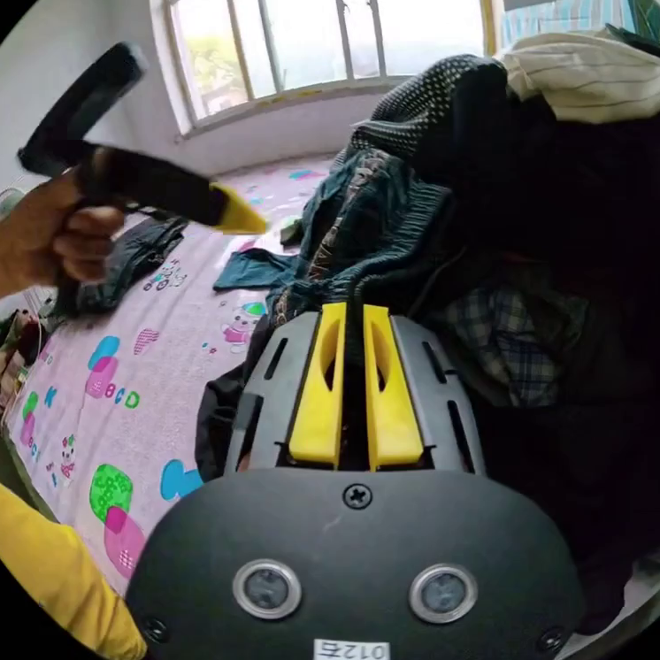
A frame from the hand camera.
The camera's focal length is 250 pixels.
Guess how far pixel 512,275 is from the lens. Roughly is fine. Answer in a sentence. The depth of pixel 512,275 is 9 in.
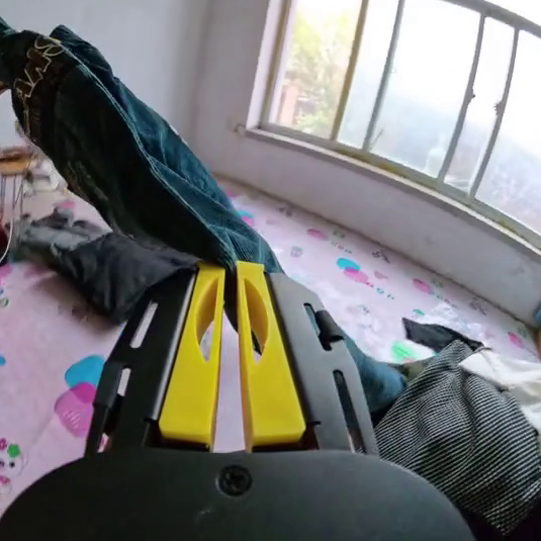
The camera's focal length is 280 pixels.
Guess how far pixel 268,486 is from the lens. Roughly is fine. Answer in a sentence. The depth of pixel 268,486 is 2 in.
